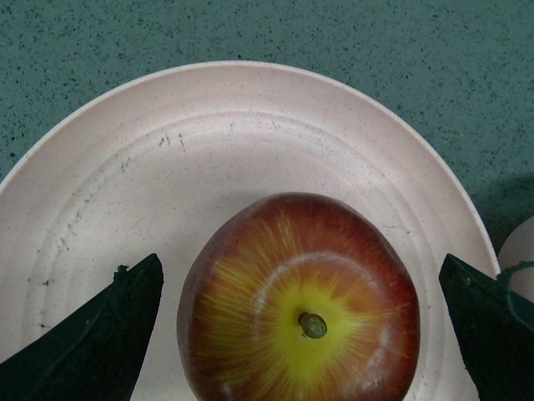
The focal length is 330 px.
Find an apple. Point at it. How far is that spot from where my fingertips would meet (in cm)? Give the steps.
Where the fingertips would meet: at (300, 266), depth ≈ 10.2 cm
Apple: at (299, 307), depth ≈ 8.8 cm
Ahead = object depth - fingertip depth = 8.8 - 10.2 = -1.4 cm
Right of the fingertips ≈ -0.2 cm
Down from the fingertips ≈ 0.8 cm
Total distance = sqrt(ahead^2 + right^2 + down^2) = sqrt((-1.4)^2 + (-0.2)^2 + 0.8^2) = 1.6 cm
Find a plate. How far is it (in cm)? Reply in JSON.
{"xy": [139, 175], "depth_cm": 16.3}
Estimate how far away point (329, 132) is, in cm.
17.2
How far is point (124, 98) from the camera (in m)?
0.153
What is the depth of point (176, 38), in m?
0.197
